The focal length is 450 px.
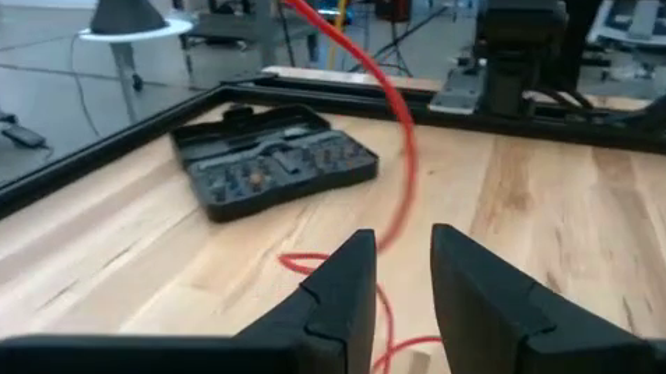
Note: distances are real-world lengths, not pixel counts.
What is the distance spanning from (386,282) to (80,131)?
8.751 ft

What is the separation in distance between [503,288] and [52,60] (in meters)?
4.440

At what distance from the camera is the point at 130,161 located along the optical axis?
47.4 cm

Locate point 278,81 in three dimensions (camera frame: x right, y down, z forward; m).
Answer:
(-0.075, -0.149, 0.639)

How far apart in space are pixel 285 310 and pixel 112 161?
46.4 centimetres

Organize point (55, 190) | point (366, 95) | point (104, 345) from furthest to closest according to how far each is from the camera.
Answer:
point (366, 95), point (55, 190), point (104, 345)

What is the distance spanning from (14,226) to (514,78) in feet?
1.576

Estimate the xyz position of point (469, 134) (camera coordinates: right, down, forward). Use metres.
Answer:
(0.154, -0.059, 0.497)

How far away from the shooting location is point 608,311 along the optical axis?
262 mm

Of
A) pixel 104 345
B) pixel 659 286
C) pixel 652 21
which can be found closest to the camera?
pixel 104 345

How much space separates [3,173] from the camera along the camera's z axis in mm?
2140

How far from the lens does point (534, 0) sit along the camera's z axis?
1.372 ft

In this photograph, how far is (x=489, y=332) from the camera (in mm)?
71

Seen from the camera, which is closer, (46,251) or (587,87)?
(46,251)

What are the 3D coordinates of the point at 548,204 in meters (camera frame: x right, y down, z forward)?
(0.180, 0.015, 0.367)

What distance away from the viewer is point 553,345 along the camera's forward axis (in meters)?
0.054

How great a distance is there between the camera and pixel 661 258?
29.9cm

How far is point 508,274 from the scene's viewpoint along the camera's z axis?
0.246 feet

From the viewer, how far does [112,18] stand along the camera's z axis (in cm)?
165.0

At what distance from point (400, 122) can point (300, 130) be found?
11.7 cm

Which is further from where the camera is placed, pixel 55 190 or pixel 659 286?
pixel 55 190

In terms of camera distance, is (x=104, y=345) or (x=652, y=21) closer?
(x=104, y=345)

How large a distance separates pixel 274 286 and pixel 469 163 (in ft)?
0.776
